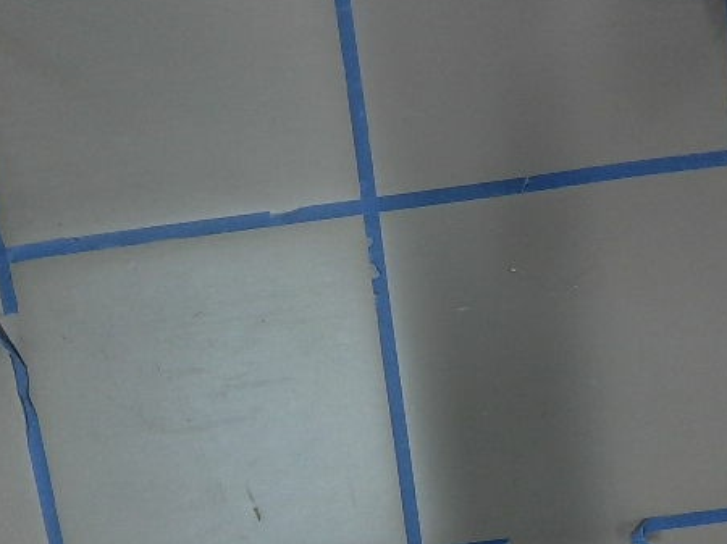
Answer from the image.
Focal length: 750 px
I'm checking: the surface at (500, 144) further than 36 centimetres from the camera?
yes
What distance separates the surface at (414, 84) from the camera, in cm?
47.3
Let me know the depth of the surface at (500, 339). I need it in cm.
48.3
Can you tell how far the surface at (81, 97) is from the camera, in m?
0.483
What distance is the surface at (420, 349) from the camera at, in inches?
19.1
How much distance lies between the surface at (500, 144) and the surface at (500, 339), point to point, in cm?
12.5
